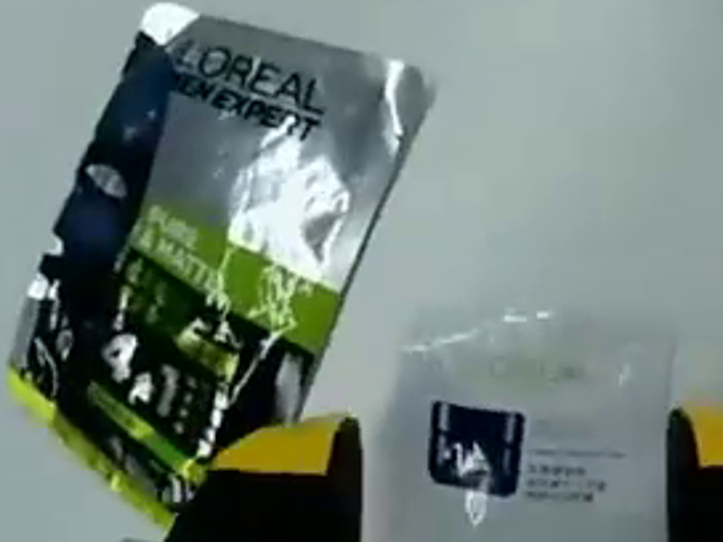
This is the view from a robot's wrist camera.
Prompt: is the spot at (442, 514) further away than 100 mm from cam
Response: yes

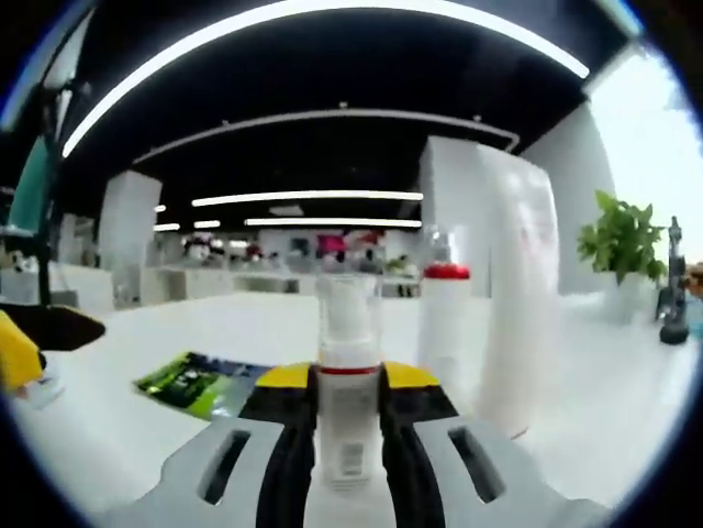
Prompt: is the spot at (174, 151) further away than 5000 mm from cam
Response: no

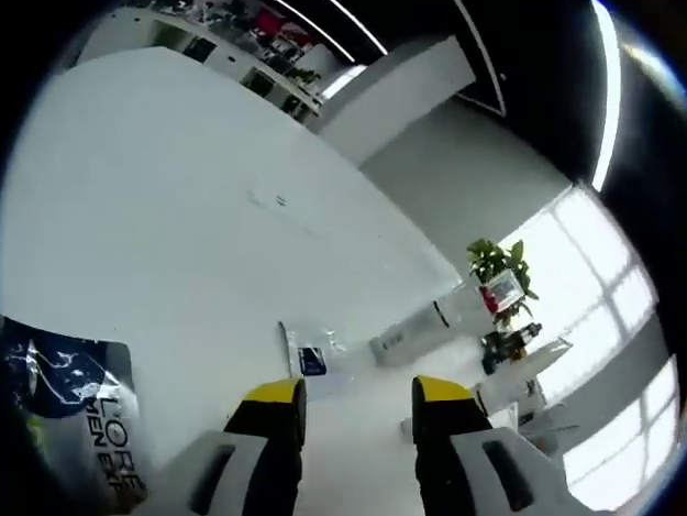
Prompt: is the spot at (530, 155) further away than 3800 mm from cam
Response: no

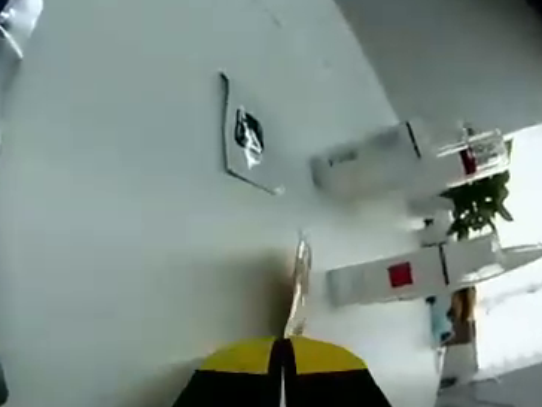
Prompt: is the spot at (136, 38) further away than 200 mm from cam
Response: no

